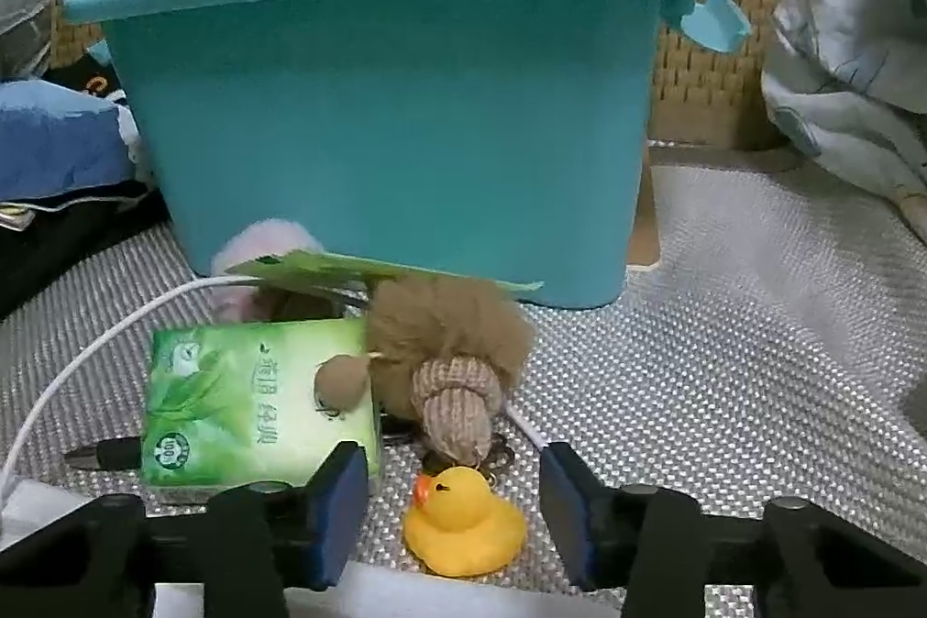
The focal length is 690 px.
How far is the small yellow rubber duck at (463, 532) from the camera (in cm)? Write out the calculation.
Actual size ≈ 3.5 cm
Opposite edges: (415, 486), (503, 570)
Size in the image = √((503 - 415)² + (570 - 486)²) = 122 px
Distance = focal length × actual size / size in the image = 690 × 3.5 / 122 = 19.8 cm
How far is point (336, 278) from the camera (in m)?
0.231
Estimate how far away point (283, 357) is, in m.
0.212
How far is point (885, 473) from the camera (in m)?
0.189
